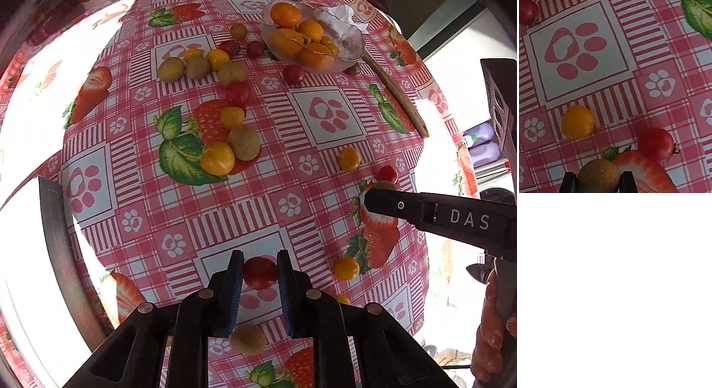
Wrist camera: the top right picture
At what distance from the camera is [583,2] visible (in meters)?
0.160

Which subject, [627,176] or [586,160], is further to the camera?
[586,160]

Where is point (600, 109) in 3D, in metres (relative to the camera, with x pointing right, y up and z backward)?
(-0.010, -0.009, -0.146)

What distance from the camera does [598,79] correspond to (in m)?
0.149

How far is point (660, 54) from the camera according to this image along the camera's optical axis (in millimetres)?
144

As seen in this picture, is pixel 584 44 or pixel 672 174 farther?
pixel 584 44

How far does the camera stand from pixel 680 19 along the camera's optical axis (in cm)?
14.5

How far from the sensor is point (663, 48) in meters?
0.144

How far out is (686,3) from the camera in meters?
0.145

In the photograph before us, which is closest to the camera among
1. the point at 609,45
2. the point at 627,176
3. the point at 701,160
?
the point at 627,176

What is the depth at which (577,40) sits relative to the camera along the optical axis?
0.156m

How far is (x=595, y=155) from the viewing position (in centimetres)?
14.3

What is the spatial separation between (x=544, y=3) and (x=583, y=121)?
0.113m

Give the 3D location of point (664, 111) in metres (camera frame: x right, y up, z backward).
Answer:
(0.032, -0.009, -0.139)

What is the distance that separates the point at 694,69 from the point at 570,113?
0.088m

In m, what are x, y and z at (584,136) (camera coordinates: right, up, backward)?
(-0.020, -0.026, -0.136)

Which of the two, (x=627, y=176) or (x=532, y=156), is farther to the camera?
(x=532, y=156)

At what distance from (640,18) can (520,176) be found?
0.154m

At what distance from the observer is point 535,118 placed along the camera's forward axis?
15.4 cm

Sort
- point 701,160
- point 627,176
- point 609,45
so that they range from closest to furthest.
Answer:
point 627,176 → point 701,160 → point 609,45

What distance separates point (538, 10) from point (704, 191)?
185mm

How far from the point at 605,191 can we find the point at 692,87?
8.7 centimetres

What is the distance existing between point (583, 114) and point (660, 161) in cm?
5.9
